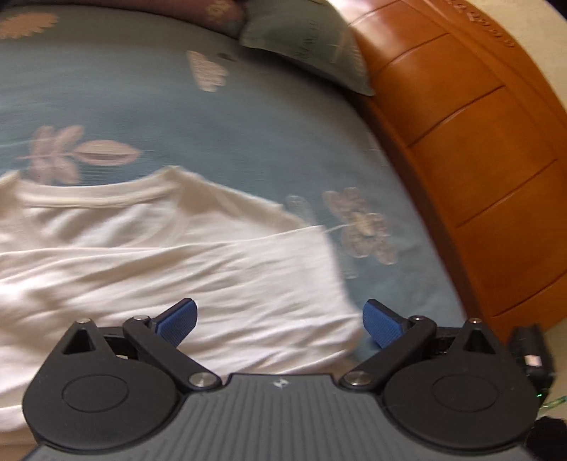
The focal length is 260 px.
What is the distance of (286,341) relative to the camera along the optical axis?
0.21 meters

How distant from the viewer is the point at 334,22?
527mm

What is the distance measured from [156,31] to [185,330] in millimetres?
525

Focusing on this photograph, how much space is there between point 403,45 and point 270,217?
79.1 centimetres

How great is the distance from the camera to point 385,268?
0.39 meters

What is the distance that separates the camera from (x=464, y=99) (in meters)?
0.52

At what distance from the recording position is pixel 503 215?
480 millimetres

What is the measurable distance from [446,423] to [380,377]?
24 millimetres

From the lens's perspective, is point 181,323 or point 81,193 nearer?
point 181,323

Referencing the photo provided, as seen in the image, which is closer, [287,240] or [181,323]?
[181,323]

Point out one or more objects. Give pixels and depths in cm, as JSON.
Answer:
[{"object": "neckline", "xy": [106, 193], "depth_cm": 18.2}]

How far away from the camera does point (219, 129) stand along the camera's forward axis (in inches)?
12.17

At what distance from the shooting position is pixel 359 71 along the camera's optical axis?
0.65 meters

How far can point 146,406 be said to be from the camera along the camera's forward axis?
4.7cm

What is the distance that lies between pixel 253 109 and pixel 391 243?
12.97 inches

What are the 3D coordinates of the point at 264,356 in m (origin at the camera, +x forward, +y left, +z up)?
(0.194, 0.013, -0.092)

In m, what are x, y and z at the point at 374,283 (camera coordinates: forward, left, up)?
(0.356, -0.133, -0.063)

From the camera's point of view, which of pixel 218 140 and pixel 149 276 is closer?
pixel 149 276
